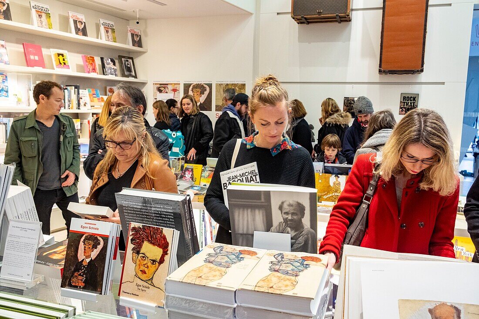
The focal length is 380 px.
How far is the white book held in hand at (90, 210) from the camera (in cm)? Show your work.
Edge pixels: (67, 208), (112, 214)
Real span ≈ 16.5 cm
Span in the image = √((112 - 67)² + (214 - 208)²) = 45 px
Depth = focal length × real span / span in the image = 380 × 16.5 / 45 = 139.3 cm
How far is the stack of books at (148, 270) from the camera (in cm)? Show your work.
Edge pixels: (156, 226), (143, 304)
Real span ≈ 23.1 cm
Span in the image = √((156 - 143)² + (304 - 226)²) = 79 px
Depth = focal length × real span / span in the image = 380 × 23.1 / 79 = 111.1 cm
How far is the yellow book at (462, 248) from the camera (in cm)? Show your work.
Edge pixels: (464, 236), (464, 260)
Real span ≈ 14.6 cm
Span in the image = 260 - 236 = 24 px
Depth = focal length × real span / span in the image = 380 × 14.6 / 24 = 231.2 cm
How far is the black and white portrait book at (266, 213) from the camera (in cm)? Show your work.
Edge pixels: (229, 217), (317, 217)
Real span ≈ 27.3 cm
Span in the image = 317 - 229 = 88 px
Depth = focal length × real span / span in the image = 380 × 27.3 / 88 = 117.9 cm
